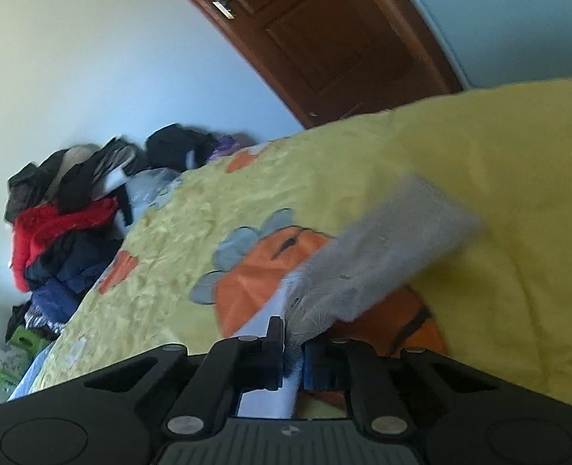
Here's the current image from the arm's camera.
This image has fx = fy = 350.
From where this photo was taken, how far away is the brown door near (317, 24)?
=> 1.630 meters from the camera.
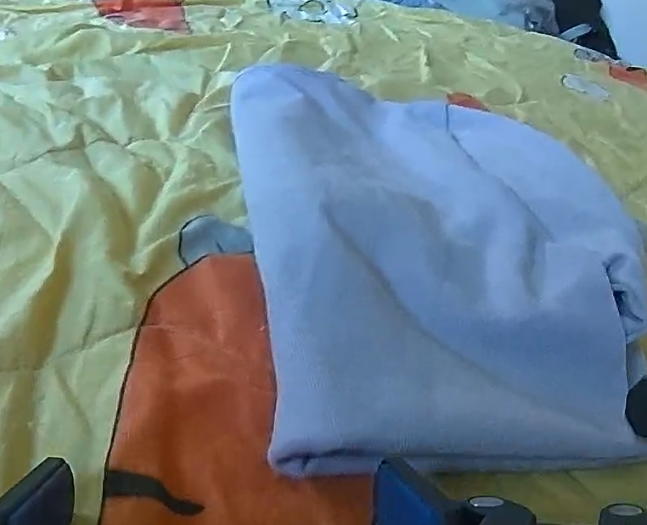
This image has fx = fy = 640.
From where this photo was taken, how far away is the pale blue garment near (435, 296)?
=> 0.211 meters from the camera.
